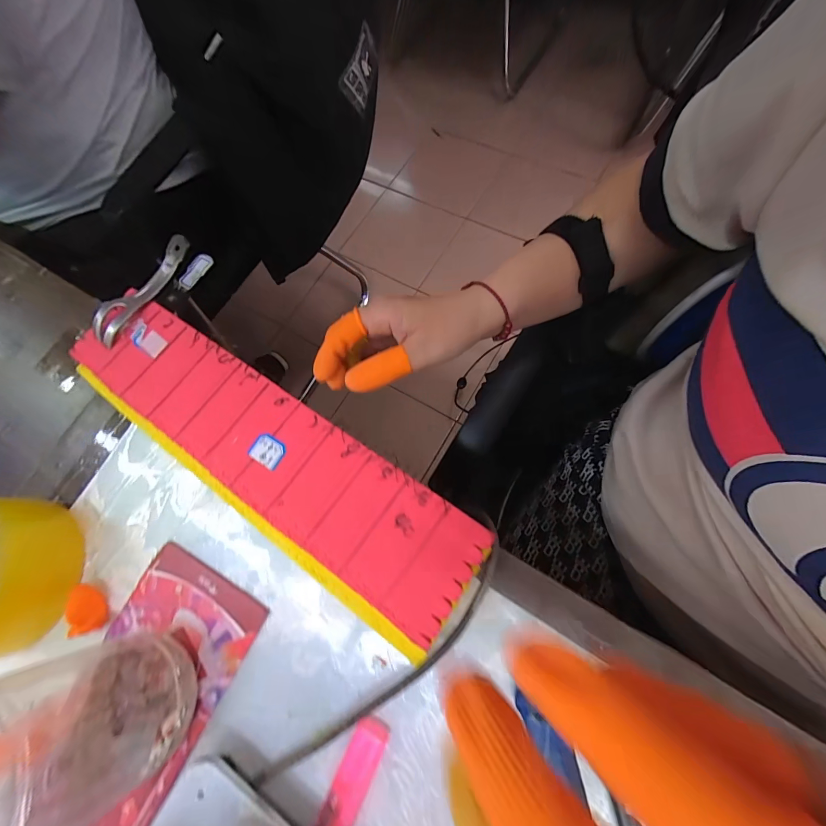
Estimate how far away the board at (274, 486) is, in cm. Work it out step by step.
Opposite edges: (88, 331), (440, 632)
Actual size: about 32.2 cm
Apparent size = sqrt((440 - 88)^2 + (632 - 331)^2) = 463 px
Focal length: about 360 px
Depth = focal length * actual size / apparent size = 360 * 32.2 / 463 = 25.0 cm
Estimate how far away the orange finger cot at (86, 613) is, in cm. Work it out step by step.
Opposite edges: (83, 582), (83, 635)
Actual size: about 3.5 cm
Apparent size = 635 - 582 = 53 px
Depth = focal length * actual size / apparent size = 360 * 3.5 / 53 = 23.8 cm
